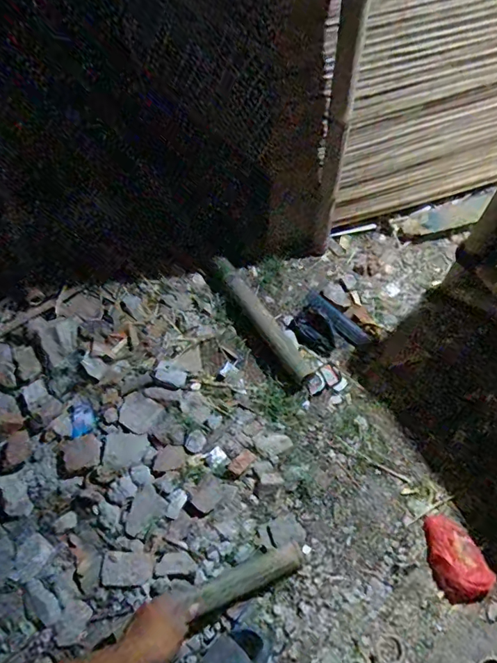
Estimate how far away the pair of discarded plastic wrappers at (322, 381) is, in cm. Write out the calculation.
Edge pixels: (302, 381), (348, 381)
True size ≈ 15.7 cm
Size in pixels = 348 - 302 = 46 px
Focal length ≈ 460 px
Distance from the camera = focal length × true size / size in pixels = 460 × 15.7 / 46 = 157.0 cm
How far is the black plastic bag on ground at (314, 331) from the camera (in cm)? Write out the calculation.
Edge pixels: (295, 315), (333, 350)
True size ≈ 20.1 cm
Size in pixels = √((333 - 295)² + (350 - 315)²) = 52 px
Distance from the camera = focal length × true size / size in pixels = 460 × 20.1 / 52 = 177.8 cm
